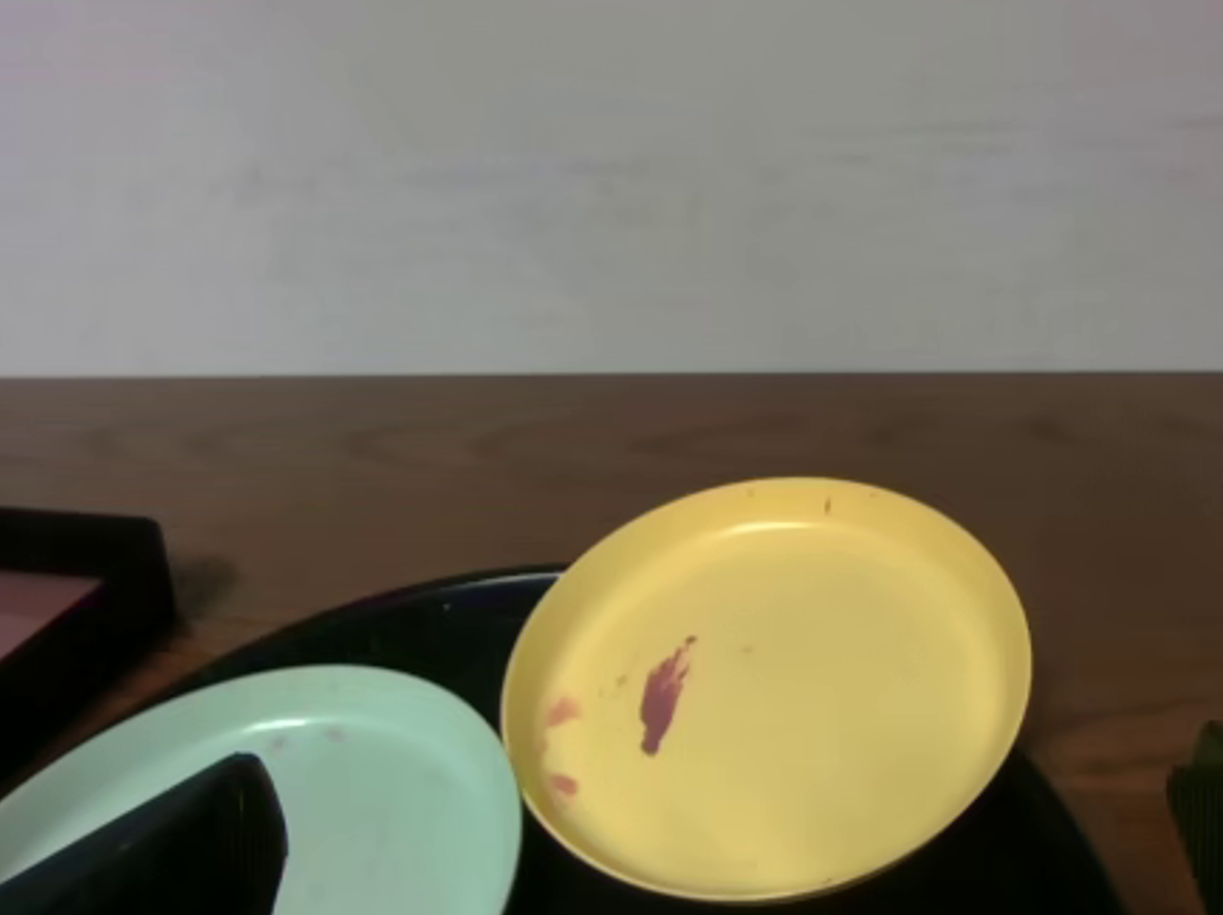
Teleop here, how wide is the yellow plate so I can set the jaws (centimetres)? Round it. Tell me briefly.
Answer:
18 centimeters wide.
Give me the range from the camera to the yellow plate. In centimetres, please. Round it. Tell me briefly.
Answer:
33 centimeters, roughly.
